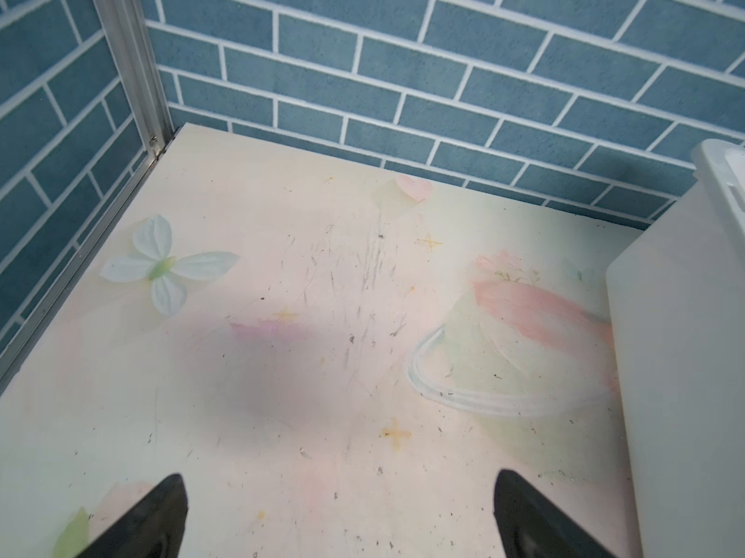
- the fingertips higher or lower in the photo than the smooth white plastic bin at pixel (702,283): lower
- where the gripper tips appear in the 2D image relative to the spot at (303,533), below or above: above
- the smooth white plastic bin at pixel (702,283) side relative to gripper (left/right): right
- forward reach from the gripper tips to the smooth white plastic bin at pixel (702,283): 6.5 inches
